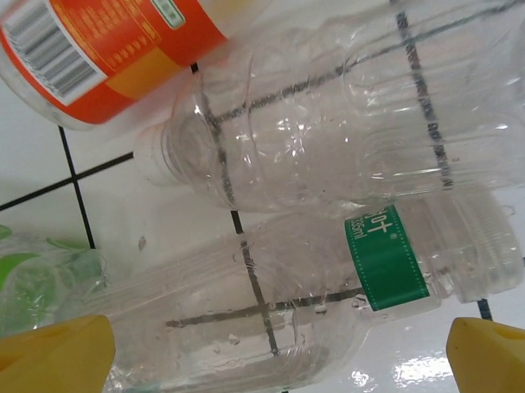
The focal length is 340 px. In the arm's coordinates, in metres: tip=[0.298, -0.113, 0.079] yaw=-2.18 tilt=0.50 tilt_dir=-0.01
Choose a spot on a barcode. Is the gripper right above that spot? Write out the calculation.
Barcode: at (48, 47)
Where the gripper would land: (324, 273)
Error right in the image ≈ -0.096 m
Error up in the image ≈ 0.094 m
Image right, in the arm's axes = (cos(yaw), sin(yaw)) = (cos(-2.18), sin(-2.18)) = (-0.572, -0.820)
Image up, in the arm's axes = (-sin(yaw), cos(yaw)) = (0.820, -0.572)
Move = error right × image right + error up × image up = -0.096 × (-0.572, -0.820) + 0.094 × (0.820, -0.572) = (0.132, 0.025) m
New position = tip + move = (0.298, -0.113) + (0.132, 0.025) = (0.430, -0.088) m
Distance to move = √(0.132² + 0.025²) = 0.134 m
Lined up (within 0.02 m)? 0.134 ≥ 0.02, so no
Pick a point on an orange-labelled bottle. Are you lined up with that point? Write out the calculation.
Orange-labelled bottle: at (104, 52)
Where the gripper would land: (324, 273)
Error right in the image ≈ -0.077 m
Error up in the image ≈ 0.093 m
Image right, in the arm's axes = (cos(yaw), sin(yaw)) = (cos(-2.18), sin(-2.18)) = (-0.572, -0.820)
Image up, in the arm's axes = (-sin(yaw), cos(yaw)) = (0.820, -0.572)
Move = error right × image right + error up × image up = -0.077 × (-0.572, -0.820) + 0.093 × (0.820, -0.572) = (0.120, 0.010) m
New position = tip + move = (0.298, -0.113) + (0.120, 0.010) = (0.418, -0.103) m
Distance to move = √(0.120² + 0.010²) = 0.120 m
Lined up (within 0.02 m)? 0.120 ≥ 0.02, so no
